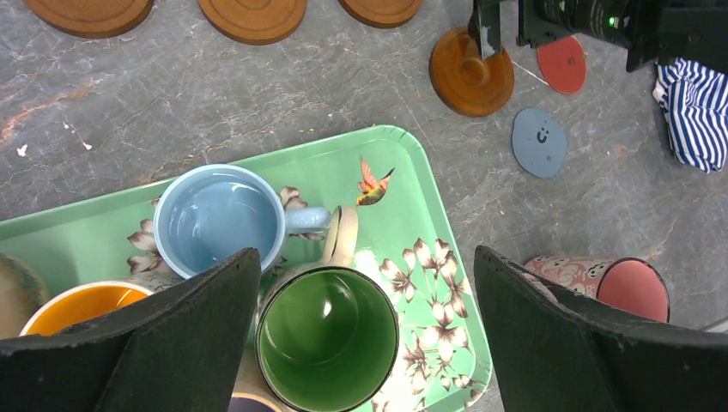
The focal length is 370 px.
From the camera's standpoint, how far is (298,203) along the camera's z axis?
14.62 inches

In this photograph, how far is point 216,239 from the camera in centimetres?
34.4

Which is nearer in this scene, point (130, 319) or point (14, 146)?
point (130, 319)

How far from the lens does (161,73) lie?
35.3 cm

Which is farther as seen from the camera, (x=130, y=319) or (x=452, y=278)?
(x=452, y=278)

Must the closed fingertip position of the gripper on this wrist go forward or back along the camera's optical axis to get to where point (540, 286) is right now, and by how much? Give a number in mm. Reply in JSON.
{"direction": "back", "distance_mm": 51}

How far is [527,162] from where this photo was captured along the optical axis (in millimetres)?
455

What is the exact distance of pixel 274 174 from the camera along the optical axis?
36.9 cm

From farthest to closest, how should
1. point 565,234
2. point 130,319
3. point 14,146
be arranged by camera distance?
point 565,234, point 14,146, point 130,319

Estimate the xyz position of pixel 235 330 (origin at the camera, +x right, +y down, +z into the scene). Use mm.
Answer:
(-43, 40, 119)

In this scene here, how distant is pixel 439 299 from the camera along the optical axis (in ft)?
1.31

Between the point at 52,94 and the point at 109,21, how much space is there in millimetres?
84

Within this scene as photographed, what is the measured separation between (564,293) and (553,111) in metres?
0.45

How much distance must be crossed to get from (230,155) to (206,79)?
0.08 metres

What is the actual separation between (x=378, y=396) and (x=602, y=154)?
41.6 centimetres

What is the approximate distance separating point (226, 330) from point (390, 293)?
28.7 centimetres

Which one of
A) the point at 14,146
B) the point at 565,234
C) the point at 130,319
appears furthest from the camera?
the point at 565,234

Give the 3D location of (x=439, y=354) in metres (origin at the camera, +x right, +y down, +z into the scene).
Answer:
(0.075, 0.157, 0.394)

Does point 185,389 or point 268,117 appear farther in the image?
point 268,117

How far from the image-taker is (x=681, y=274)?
50.8cm

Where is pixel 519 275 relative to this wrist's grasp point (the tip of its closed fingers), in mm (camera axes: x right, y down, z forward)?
(45, 1, -44)

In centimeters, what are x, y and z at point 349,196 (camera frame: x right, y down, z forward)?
(-2.1, -1.1, 38.6)

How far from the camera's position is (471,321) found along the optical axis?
401 millimetres

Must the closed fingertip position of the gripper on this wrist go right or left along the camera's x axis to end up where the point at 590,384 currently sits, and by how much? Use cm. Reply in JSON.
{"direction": "right", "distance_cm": 4.4}

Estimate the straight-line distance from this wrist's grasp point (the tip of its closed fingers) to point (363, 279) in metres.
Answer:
0.12

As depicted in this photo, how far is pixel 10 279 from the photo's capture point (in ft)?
0.82

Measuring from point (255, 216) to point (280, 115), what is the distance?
10.8 cm
